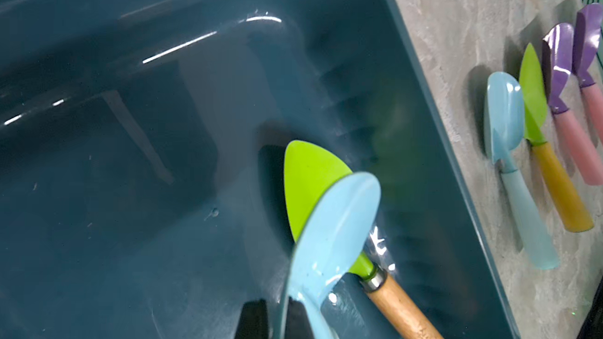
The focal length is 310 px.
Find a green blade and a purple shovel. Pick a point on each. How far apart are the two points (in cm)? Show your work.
Green blade: at (531, 71), depth ≈ 35.4 cm
Purple shovel: at (559, 40), depth ≈ 37.3 cm
Offset in the image plane ≈ 6.3 cm
Depth offset = 37.3 - 35.4 = 1.9 cm
Total distance = sqrt(offset in the image plane^2 + depth offset^2) = sqrt(6.3^2 + 1.9^2) = 6.6 cm
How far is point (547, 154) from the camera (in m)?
0.36
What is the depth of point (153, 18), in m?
0.15
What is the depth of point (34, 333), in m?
0.14
